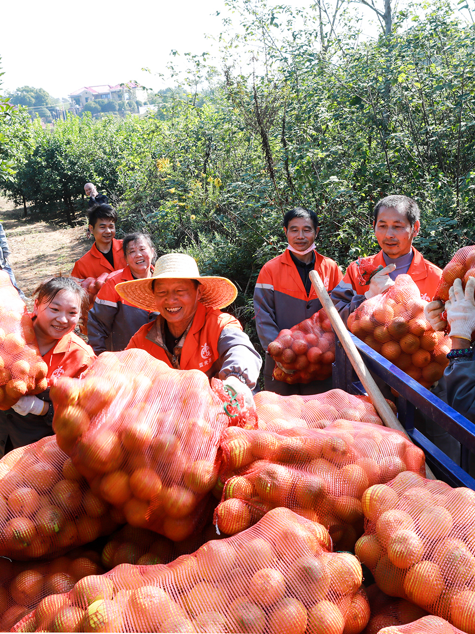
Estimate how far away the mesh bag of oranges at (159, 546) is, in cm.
170.4
